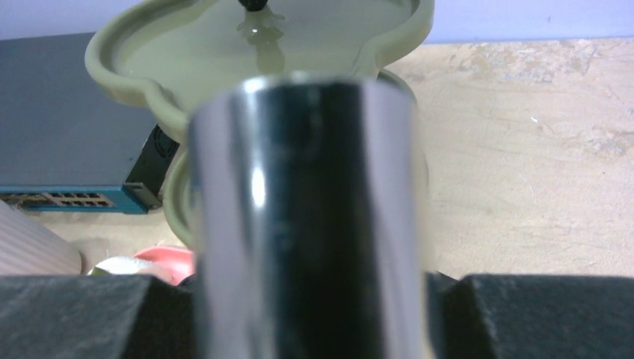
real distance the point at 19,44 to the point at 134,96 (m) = 0.49
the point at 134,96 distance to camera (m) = 0.19
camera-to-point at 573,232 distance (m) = 0.25
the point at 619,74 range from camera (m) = 0.35
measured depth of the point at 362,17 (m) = 0.23
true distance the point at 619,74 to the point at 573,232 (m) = 0.22
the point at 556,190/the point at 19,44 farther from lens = point at 19,44
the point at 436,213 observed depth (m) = 0.28
